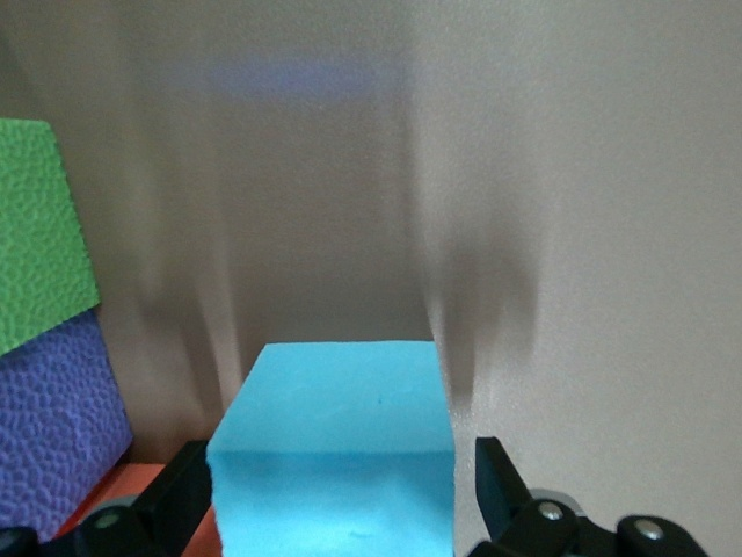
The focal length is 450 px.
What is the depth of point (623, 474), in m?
0.176
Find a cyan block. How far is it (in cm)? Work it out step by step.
Pixel: (335, 447)
Edge pixels: (208, 449), (452, 449)
Size in pixels = 452 − 208 = 244 px
True size ≈ 6.0 cm
Distance = focal length × true size ÷ size in pixels = 450 × 6.0 ÷ 244 = 11.1 cm
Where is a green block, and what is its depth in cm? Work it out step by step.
Pixel: (41, 233)
Edge pixels: (49, 125), (49, 328)
Size in pixels = 328 − 125 = 203 px
True size ≈ 6.5 cm
Distance = focal length × true size ÷ size in pixels = 450 × 6.5 ÷ 203 = 14.4 cm
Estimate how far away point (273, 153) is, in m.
0.144
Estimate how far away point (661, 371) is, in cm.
16.3
